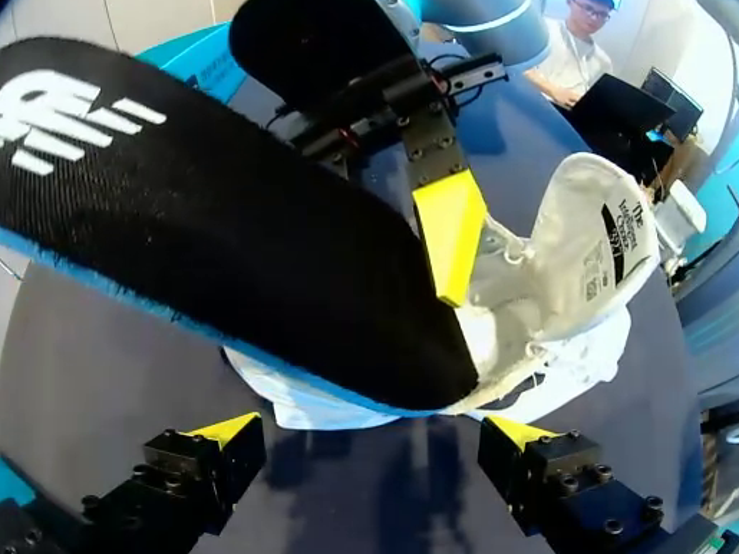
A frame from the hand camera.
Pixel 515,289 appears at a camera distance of 159 mm.
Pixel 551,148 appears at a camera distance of 388 mm.
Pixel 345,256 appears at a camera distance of 73 mm.
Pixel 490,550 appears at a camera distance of 136 mm.
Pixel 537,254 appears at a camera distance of 141 mm.
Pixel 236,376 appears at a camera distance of 201 mm.
